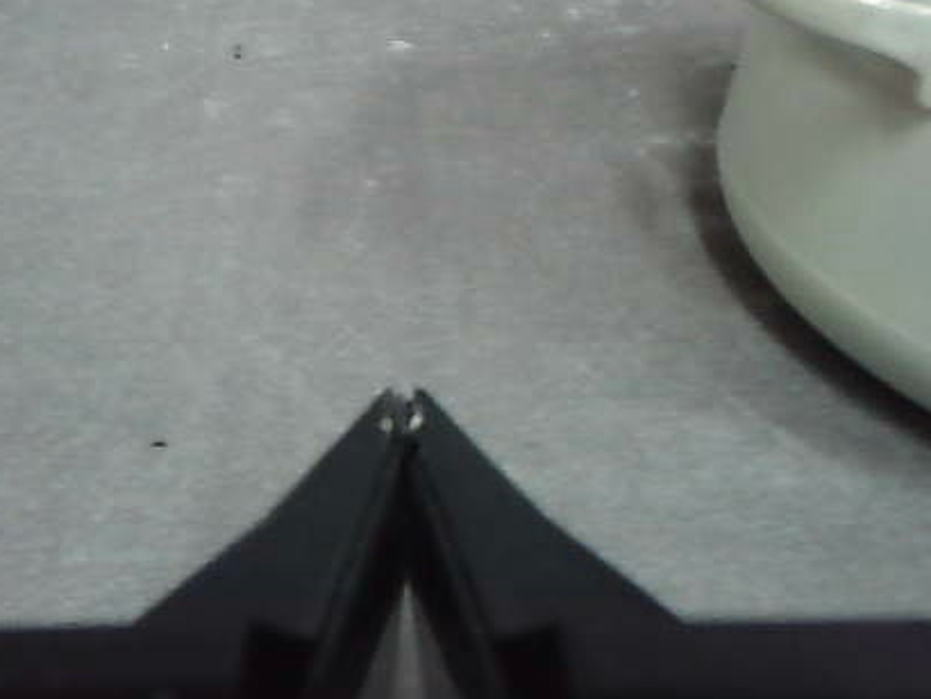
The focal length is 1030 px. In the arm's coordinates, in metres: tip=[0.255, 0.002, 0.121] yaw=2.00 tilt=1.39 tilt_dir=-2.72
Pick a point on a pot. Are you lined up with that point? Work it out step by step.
Pot: at (918, 119)
Spot straight below the gripper: below the image
Error right in the image ≈ 0.124 m
Error up in the image ≈ 0.125 m
Image right, in the arm's axes = (cos(yaw), sin(yaw)) = (cos(2.00), sin(2.00)) = (-0.416, 0.909)
Image up, in the arm's axes = (-sin(yaw), cos(yaw)) = (-0.909, -0.416)
Move = error right × image right + error up × image up = 0.124 × (-0.416, 0.909) + 0.125 × (-0.909, -0.416) = (-0.165, 0.061) m
New position = tip + move = (0.255, 0.002) + (-0.165, 0.061) = (0.090, 0.063) m
Distance to move = √((-0.165)² + 0.061²) = 0.176 m
Lined up (within 0.02 m)? 0.176 ≥ 0.02, so no
